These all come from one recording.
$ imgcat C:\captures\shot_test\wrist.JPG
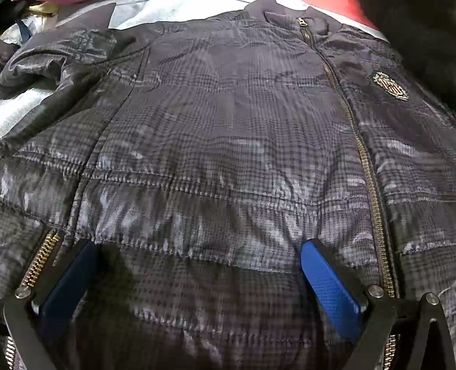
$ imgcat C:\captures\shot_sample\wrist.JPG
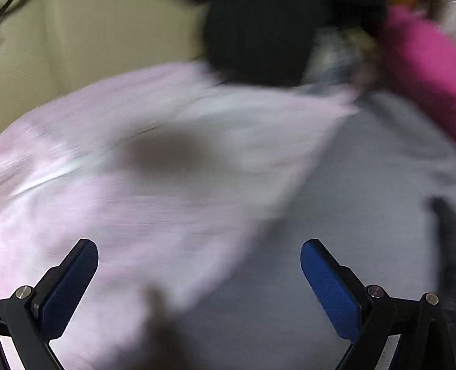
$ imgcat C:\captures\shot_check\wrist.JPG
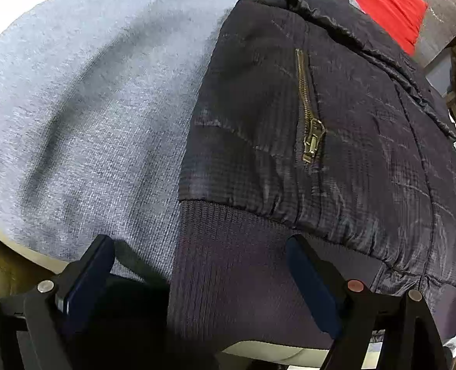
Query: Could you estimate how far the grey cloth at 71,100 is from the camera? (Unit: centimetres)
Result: 11.5
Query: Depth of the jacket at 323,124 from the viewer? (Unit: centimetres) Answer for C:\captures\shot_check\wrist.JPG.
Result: 14.6
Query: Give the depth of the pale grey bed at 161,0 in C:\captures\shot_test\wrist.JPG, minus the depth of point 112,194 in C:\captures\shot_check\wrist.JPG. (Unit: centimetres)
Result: 23.0
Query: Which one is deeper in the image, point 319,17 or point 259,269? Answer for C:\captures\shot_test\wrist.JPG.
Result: point 319,17
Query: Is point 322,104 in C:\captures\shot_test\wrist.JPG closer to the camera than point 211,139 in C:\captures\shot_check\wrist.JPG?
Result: No
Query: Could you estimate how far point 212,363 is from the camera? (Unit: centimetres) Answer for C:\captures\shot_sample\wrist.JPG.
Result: 14.0
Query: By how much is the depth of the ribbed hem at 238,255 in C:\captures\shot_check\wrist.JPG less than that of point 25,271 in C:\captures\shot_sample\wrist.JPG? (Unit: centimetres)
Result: 3.3
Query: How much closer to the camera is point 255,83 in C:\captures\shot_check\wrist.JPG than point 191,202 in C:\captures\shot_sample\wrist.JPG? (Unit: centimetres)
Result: 6.6
